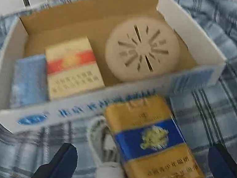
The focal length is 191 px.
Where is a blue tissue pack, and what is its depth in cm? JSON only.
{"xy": [29, 83], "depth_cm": 16.9}
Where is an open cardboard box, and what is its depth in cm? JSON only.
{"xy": [111, 98], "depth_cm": 16.6}
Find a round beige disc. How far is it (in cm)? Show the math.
Location: (140, 52)
Opposite edges: (104, 56), (177, 38)
Size in the image = √((177 − 104)² + (56 − 38)²) = 75 px
Actual size ≈ 8.2 cm
Distance from the camera = focal length × actual size / size in the image = 191 × 8.2 / 75 = 20.9 cm
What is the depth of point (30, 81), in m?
0.17
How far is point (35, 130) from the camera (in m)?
0.17
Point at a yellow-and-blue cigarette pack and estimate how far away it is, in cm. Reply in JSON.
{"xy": [153, 148], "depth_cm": 14.0}
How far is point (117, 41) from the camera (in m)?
0.20
